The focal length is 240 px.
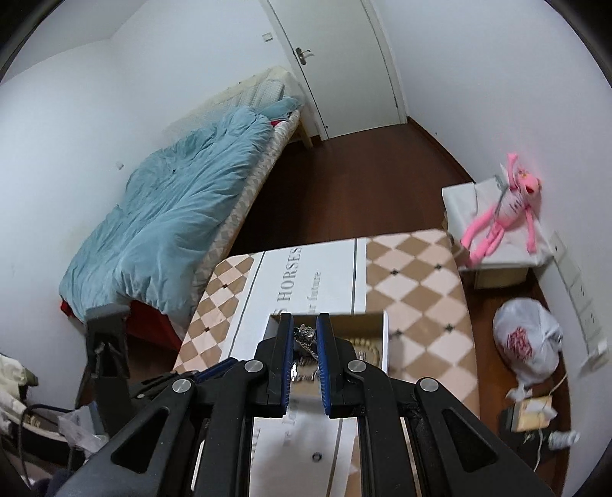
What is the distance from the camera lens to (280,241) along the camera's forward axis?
1.36m

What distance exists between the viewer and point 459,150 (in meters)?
1.06

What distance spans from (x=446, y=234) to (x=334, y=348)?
45.2 cm

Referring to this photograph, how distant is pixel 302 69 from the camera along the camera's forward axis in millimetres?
1678

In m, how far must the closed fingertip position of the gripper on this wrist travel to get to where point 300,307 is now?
0.31

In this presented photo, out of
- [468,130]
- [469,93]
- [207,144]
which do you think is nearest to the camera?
[469,93]

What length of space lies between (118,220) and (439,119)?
7.571ft

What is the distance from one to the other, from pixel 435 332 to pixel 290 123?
5.657 feet

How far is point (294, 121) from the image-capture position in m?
1.65

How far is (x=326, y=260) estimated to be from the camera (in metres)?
0.49

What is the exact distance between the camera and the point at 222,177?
0.82 meters

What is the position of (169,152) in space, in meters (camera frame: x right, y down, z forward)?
(-1.261, -1.010, 1.781)

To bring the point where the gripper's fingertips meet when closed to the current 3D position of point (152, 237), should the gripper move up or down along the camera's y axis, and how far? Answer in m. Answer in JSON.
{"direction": "up", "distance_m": 0.099}

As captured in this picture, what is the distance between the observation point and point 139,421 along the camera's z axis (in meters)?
0.04

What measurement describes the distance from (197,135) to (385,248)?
1.91 meters

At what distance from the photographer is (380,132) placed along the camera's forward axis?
198.9 cm

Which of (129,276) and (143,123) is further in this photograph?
(143,123)

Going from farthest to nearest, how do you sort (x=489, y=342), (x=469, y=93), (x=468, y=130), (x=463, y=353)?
(x=468, y=130), (x=469, y=93), (x=489, y=342), (x=463, y=353)

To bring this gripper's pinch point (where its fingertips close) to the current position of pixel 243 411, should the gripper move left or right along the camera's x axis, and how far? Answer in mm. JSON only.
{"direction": "left", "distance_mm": 18}

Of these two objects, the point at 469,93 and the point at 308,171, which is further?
the point at 308,171

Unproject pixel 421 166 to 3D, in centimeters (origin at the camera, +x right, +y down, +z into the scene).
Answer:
(80.7, -65.0, 139.5)

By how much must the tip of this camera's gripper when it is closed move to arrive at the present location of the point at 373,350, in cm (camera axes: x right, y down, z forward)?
(10.3, 9.9, 19.6)

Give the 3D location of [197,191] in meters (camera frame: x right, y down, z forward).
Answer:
(-0.382, -0.247, 0.762)

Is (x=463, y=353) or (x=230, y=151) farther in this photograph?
(x=230, y=151)

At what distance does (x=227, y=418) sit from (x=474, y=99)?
124.6 centimetres

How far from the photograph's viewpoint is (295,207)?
1.54m

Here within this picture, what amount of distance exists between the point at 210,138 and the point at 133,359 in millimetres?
1745
